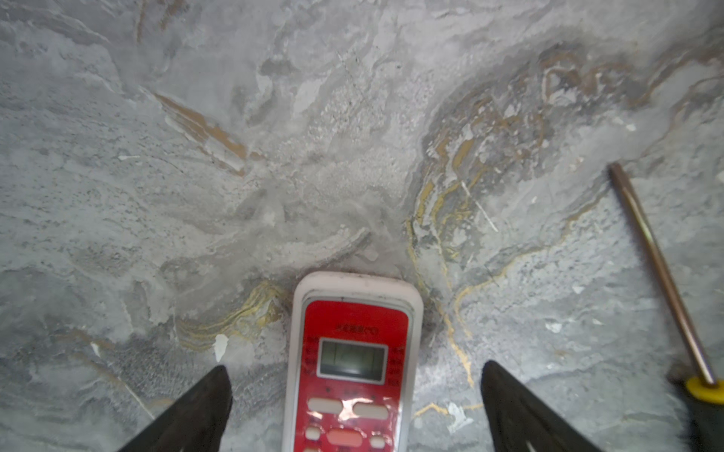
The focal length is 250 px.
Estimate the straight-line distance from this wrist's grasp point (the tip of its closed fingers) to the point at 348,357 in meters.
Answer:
0.010

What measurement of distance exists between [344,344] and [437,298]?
0.047 meters

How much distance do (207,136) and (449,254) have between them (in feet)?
0.397

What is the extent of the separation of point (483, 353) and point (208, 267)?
135mm

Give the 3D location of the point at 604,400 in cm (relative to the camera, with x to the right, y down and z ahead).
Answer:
(11.8, 7.4, 11.9)

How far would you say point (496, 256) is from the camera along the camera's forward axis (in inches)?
4.56

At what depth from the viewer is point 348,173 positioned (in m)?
0.115

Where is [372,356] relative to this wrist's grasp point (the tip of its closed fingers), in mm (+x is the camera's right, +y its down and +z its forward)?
(8, -4, 10)

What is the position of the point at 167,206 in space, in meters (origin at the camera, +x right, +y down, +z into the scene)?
(-0.087, -0.012, 0.118)

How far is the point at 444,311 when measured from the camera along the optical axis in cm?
11.8

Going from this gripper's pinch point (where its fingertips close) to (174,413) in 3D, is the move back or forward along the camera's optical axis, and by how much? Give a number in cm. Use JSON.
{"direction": "back", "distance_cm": 2.3}

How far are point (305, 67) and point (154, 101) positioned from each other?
0.070 metres

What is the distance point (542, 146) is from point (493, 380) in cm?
9.4

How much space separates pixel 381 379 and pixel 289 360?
0.126ft

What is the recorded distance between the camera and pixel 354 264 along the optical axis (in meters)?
0.117

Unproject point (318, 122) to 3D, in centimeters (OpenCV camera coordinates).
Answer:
(-1.6, -4.6, 11.4)

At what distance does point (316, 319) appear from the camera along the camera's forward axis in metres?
0.102

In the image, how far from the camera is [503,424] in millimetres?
81

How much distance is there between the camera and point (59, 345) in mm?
125

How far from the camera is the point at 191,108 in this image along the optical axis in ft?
0.376

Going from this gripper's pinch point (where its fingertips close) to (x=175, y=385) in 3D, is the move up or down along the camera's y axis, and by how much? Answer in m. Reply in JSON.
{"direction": "down", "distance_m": 0.019}

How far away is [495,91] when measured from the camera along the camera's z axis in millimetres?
111
